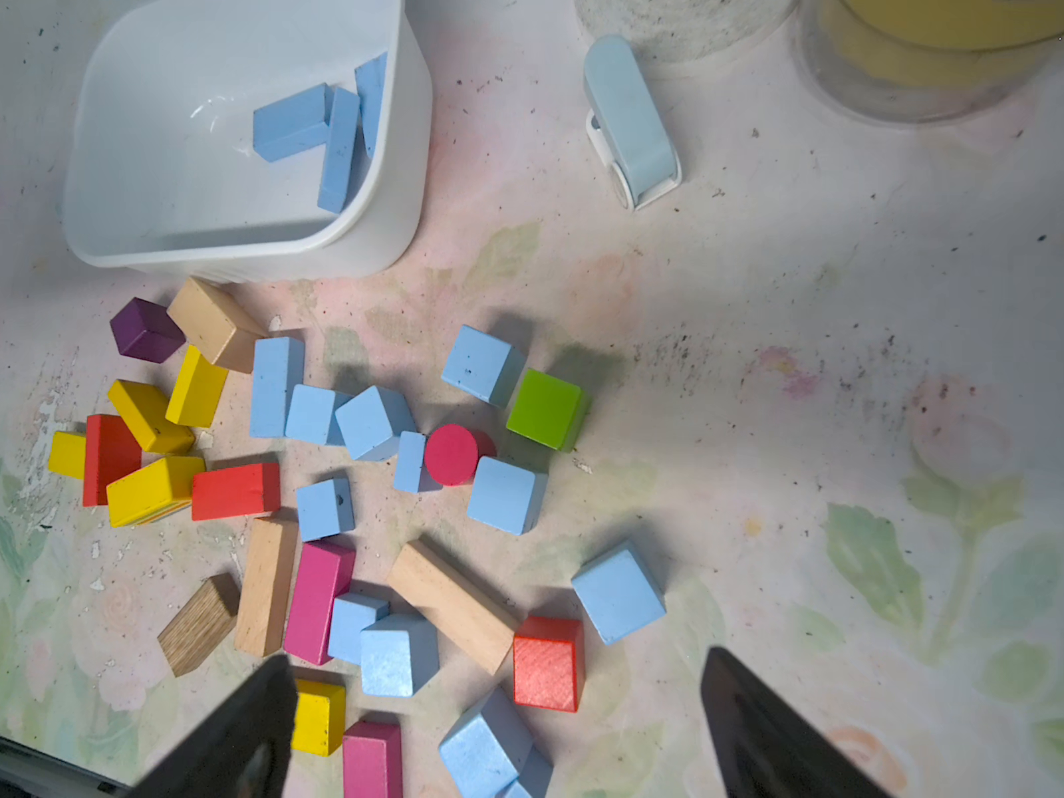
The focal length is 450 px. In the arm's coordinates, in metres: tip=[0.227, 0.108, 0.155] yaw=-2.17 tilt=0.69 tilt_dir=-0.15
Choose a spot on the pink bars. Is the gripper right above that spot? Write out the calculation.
Pink bars: pixel (316, 600)
Spot straight below the gripper: (577, 571)
Gap right in the picture: about -0.154 m
Gap up in the picture: about -0.028 m
Picture right, in the arm's axes = (cos(yaw), sin(yaw)) = (cos(-2.17), sin(-2.17)) = (-0.564, -0.826)
Picture up, in the arm's axes = (-sin(yaw), cos(yaw)) = (0.826, -0.564)
Move = gap right * picture right + gap up * picture up = -0.154 * (-0.564, -0.826) + (-0.028) * (0.826, -0.564) = (0.064, 0.143) m
Target = tip + move = (0.227, 0.108) + (0.064, 0.143) = (0.291, 0.251) m
Distance to move = sqrt(0.064^2 + 0.143^2) = 0.157 m
Lined up (within 0.02 m)? 0.157 >= 0.02, so no
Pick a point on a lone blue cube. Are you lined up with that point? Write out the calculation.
Lone blue cube: pixel (618, 592)
Spot straight below the gripper: (577, 571)
Gap right in the picture: about 0.018 m
Gap up in the picture: about -0.007 m
Picture right, in the arm's axes = (cos(yaw), sin(yaw)) = (cos(-2.17), sin(-2.17)) = (-0.564, -0.826)
Picture up, in the arm's axes = (-sin(yaw), cos(yaw)) = (0.826, -0.564)
Move = gap right * picture right + gap up * picture up = 0.018 * (-0.564, -0.826) + (-0.007) * (0.826, -0.564) = (-0.016, -0.011) m
Target = tip + move = (0.227, 0.108) + (-0.016, -0.011) = (0.211, 0.097) m
Distance to move = sqrt((-0.016)^2 + (-0.011)^2) = 0.019 m
Lined up (within 0.02 m)? 0.019 < 0.02, so yes
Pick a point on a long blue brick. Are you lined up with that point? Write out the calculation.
Long blue brick: pixel (277, 386)
Spot straight below the gripper: (577, 571)
Gap right in the picture: about -0.190 m
Gap up in the picture: about 0.093 m
Picture right, in the arm's axes = (cos(yaw), sin(yaw)) = (cos(-2.17), sin(-2.17)) = (-0.564, -0.826)
Picture up, in the arm's axes = (-sin(yaw), cos(yaw)) = (0.826, -0.564)
Move = gap right * picture right + gap up * picture up = -0.190 * (-0.564, -0.826) + 0.093 * (0.826, -0.564) = (0.184, 0.104) m
Target = tip + move = (0.227, 0.108) + (0.184, 0.104) = (0.411, 0.212) m
Distance to move = sqrt(0.184^2 + 0.104^2) = 0.211 m
Lined up (within 0.02 m)? 0.211 >= 0.02, so no
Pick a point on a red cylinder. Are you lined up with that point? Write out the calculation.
Red cylinder: pixel (455, 454)
Spot straight below the gripper: (577, 571)
Gap right in the picture: about -0.060 m
Gap up in the picture: about 0.050 m
Picture right, in the arm's axes = (cos(yaw), sin(yaw)) = (cos(-2.17), sin(-2.17)) = (-0.564, -0.826)
Picture up, in the arm's axes = (-sin(yaw), cos(yaw)) = (0.826, -0.564)
Move = gap right * picture right + gap up * picture up = -0.060 * (-0.564, -0.826) + 0.050 * (0.826, -0.564) = (0.075, 0.021) m
Target = tip + move = (0.227, 0.108) + (0.075, 0.021) = (0.302, 0.129) m
Distance to move = sqrt(0.075^2 + 0.021^2) = 0.078 m
Lined up (within 0.02 m)? 0.078 >= 0.02, so no
